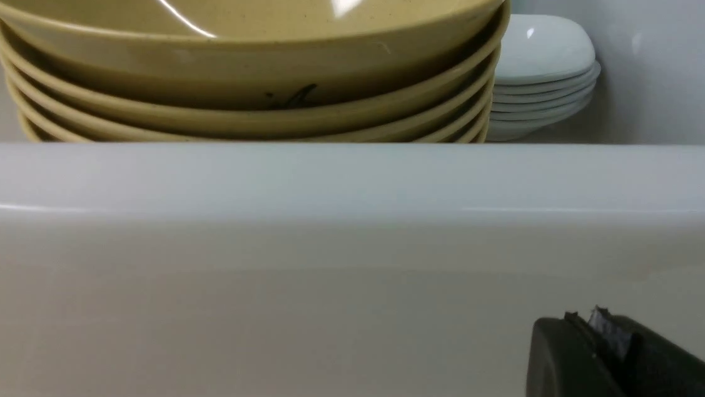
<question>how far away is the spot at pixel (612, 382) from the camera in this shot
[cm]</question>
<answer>roughly 9 cm</answer>
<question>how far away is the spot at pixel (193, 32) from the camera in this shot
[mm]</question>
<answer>roughly 316 mm</answer>
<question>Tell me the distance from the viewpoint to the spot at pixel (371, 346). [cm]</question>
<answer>roughly 20 cm</answer>
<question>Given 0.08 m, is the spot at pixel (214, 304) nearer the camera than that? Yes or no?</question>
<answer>no</answer>
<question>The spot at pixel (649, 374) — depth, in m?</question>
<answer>roughly 0.09 m</answer>
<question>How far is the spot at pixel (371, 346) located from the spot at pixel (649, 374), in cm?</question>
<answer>roughly 12 cm</answer>
